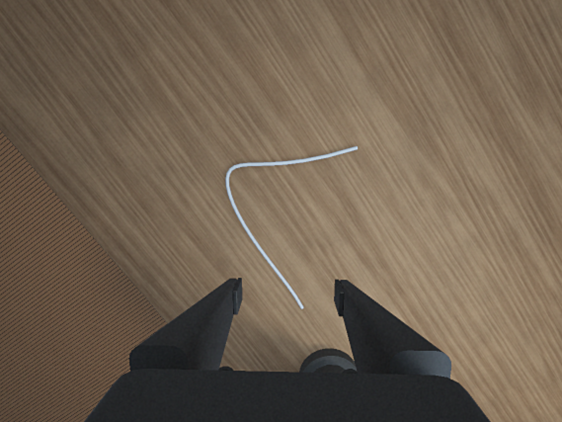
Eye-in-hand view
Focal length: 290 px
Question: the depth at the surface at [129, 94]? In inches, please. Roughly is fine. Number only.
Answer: 15

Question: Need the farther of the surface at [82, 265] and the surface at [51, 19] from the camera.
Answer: surface at [82, 265]

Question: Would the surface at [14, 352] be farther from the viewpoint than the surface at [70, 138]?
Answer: Yep

